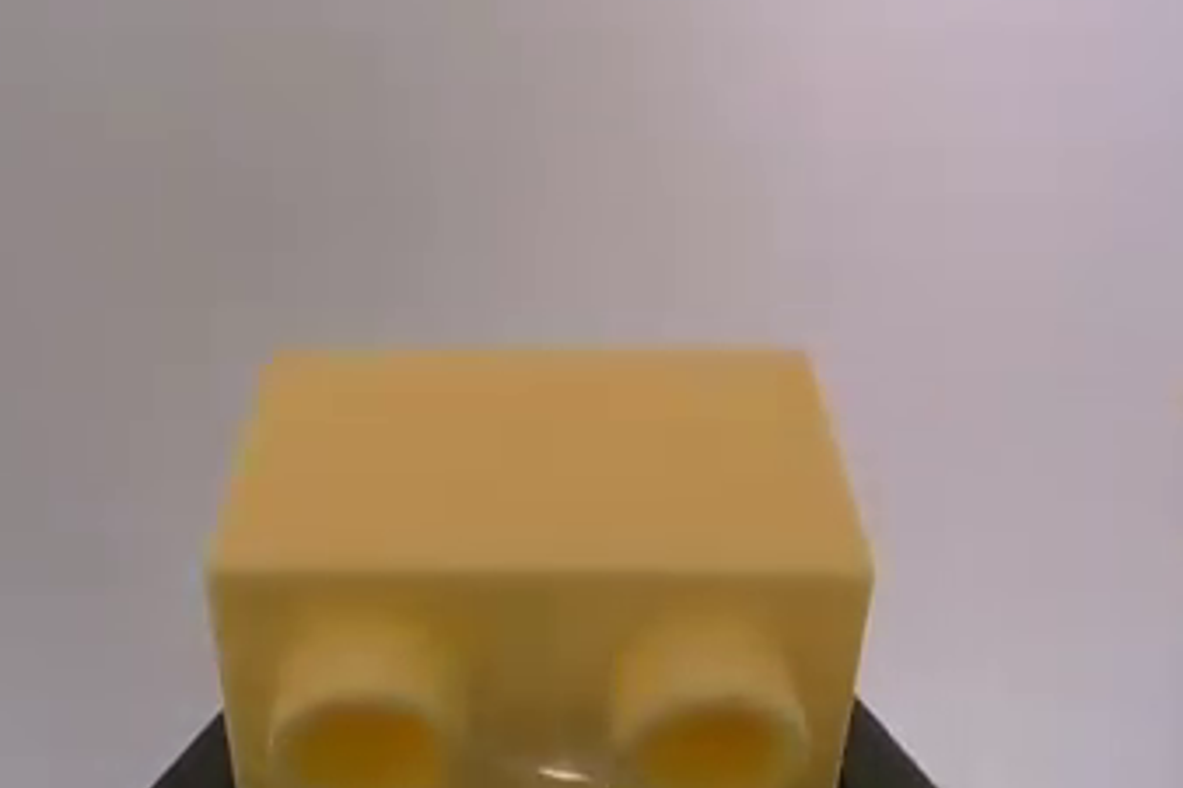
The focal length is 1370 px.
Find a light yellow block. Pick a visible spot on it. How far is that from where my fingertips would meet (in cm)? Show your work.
Where the fingertips would meet: at (533, 761), depth ≈ 9.5 cm
Light yellow block: at (540, 600), depth ≈ 6.6 cm
Forward = object depth − fingertip depth = 6.6 − 9.5 = -2.9 cm
Right of the fingertips ≈ 0.0 cm
Down from the fingertips ≈ -1.8 cm
Total distance = √(forward² + right² + down²) = √((-2.9)² + 0.0² + (-1.8)²) = 3.4 cm
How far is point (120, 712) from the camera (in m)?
0.19
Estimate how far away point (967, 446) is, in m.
0.17
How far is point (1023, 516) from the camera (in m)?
0.18
